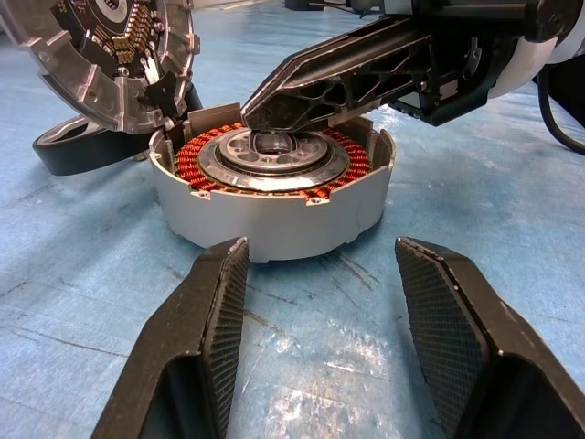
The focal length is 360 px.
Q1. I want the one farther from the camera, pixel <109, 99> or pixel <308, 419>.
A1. pixel <109, 99>

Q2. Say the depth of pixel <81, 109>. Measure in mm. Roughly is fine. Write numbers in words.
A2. one hundred eleven millimetres

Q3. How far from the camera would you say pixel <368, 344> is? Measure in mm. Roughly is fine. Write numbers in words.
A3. one hundred six millimetres

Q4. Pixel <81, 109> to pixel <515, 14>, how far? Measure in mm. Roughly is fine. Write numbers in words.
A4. one hundred thirty-one millimetres

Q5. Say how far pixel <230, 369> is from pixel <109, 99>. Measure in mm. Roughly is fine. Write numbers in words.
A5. ninety-seven millimetres

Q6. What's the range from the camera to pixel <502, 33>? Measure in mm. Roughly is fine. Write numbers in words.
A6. one hundred eight millimetres

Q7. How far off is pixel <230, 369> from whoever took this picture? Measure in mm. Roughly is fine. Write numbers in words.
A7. eighty-five millimetres

